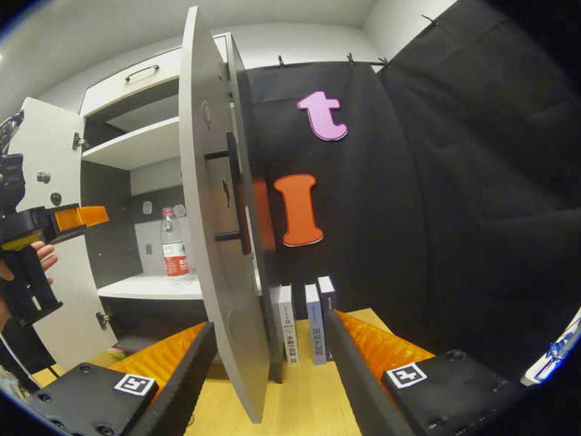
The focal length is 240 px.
So is the spot at pixel column 432, row 193 further from the camera than 200 cm, would you say? Reply YES or NO.
=> NO
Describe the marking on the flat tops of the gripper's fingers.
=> Black-and-white square marker tags
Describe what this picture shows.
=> A gripper with orange finger pads faces a small cabinet with open doors and a bottle inside, next to some upright books and a black cloth backdrop with a pink letter t and an orange letter I.
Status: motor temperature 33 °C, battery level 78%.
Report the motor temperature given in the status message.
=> 33 °C
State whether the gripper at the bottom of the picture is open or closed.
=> Open
If I'm looking through this camera, how far away is the spot at column 172, row 244, in centimetres? Answer in a sentence.
=> In this image, the depth of the spot at column 172, row 244 is roughly 57.7 cm.
Is the spot at pixel column 98, row 345 set back farther from the camera than the spot at pixel column 336, row 251? Reply YES or NO.
=> NO
